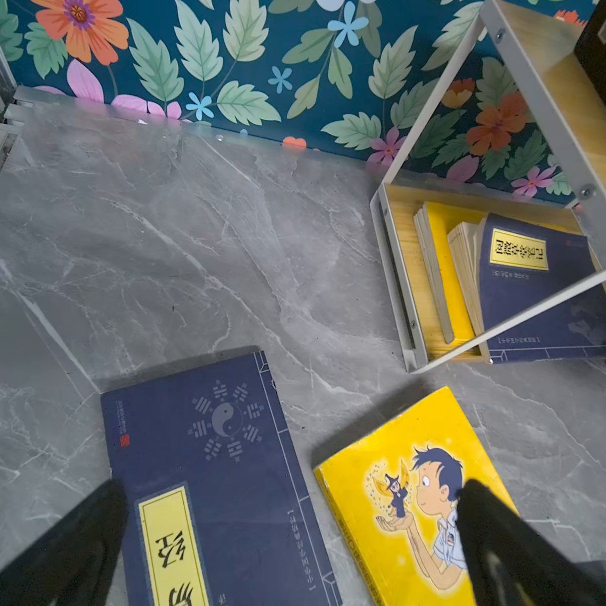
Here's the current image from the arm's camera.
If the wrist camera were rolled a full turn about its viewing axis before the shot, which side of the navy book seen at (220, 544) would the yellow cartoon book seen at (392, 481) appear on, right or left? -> right
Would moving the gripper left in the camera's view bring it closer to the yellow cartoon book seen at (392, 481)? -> no
